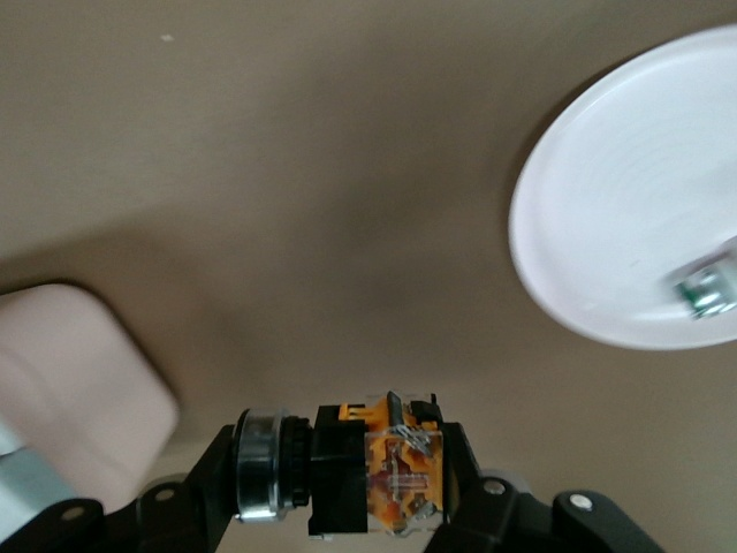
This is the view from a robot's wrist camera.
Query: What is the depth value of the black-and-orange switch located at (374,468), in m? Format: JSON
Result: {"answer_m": 0.136}
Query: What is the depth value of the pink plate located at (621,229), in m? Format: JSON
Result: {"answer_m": 0.269}
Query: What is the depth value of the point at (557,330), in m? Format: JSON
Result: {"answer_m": 0.321}
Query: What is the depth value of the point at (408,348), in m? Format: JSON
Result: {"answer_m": 0.362}
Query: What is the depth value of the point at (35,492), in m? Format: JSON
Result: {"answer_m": 0.297}
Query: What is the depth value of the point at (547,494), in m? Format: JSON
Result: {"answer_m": 0.420}
